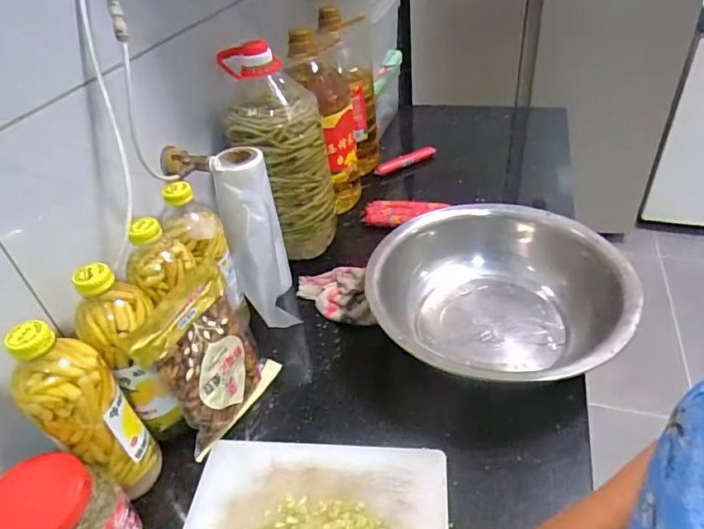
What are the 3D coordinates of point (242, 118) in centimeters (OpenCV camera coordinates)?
(-17.5, -23.3, 79.0)

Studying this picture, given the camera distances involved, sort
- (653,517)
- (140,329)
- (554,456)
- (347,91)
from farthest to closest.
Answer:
(347,91) → (554,456) → (140,329) → (653,517)

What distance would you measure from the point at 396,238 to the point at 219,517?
18.27 inches

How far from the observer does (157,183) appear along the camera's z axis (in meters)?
0.681

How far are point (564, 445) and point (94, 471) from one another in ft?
1.793

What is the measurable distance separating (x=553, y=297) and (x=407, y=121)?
2.802 ft

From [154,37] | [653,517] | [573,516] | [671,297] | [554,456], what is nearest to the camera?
[653,517]

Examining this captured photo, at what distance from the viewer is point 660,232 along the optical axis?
2.265 metres

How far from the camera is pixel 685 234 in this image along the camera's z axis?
2.265 m

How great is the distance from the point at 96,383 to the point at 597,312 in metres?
0.646

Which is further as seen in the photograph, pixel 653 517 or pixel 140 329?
pixel 140 329

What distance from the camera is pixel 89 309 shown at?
0.536 meters

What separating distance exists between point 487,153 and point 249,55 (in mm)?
1071

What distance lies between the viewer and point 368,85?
1131mm

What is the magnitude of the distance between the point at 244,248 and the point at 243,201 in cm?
7.1

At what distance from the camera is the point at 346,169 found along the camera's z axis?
40.61 inches

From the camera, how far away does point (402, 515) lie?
0.545 metres

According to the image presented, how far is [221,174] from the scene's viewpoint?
2.393 feet

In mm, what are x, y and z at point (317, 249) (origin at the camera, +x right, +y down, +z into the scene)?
(-66, -29, 949)

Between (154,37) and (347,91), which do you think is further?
(154,37)

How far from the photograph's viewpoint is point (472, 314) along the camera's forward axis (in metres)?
0.794

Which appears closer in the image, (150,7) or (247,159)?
(247,159)

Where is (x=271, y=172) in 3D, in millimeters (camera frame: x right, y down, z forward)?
(-132, -151, 814)
